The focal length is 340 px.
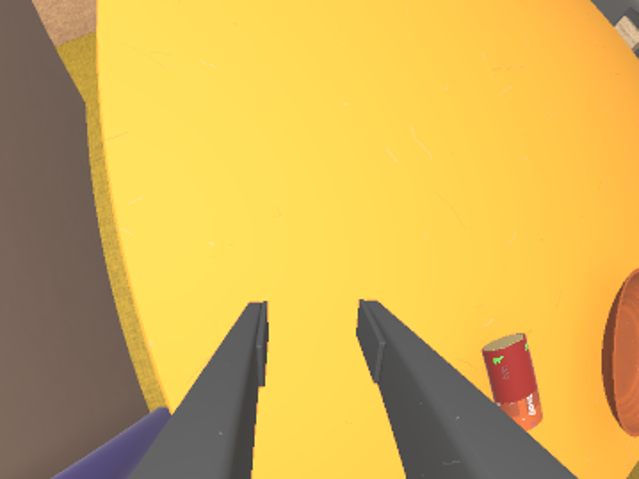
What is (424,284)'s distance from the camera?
0.560 ft

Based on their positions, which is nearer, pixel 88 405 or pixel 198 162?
pixel 198 162

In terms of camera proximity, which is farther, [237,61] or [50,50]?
[50,50]

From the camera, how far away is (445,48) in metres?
0.239

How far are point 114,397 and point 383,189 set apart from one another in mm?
859

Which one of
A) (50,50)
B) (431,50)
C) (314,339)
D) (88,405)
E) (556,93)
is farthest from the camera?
(50,50)

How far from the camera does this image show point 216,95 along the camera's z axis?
0.181m

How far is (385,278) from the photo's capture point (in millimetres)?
167

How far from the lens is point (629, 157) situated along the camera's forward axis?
0.277 m

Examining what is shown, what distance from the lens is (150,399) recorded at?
34.98 inches

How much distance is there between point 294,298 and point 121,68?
18.4 cm

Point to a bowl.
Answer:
(636, 353)

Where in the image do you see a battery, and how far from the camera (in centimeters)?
(513, 380), 14.1 centimeters

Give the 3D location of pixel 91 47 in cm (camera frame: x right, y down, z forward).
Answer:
(-112.8, -99.1, 123.3)

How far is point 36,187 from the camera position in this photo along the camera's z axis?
594mm

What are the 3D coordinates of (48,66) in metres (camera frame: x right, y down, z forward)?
(-0.873, -0.580, 0.748)

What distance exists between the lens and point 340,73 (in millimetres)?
204

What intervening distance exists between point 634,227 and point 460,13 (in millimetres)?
279

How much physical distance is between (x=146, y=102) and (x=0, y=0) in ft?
2.919
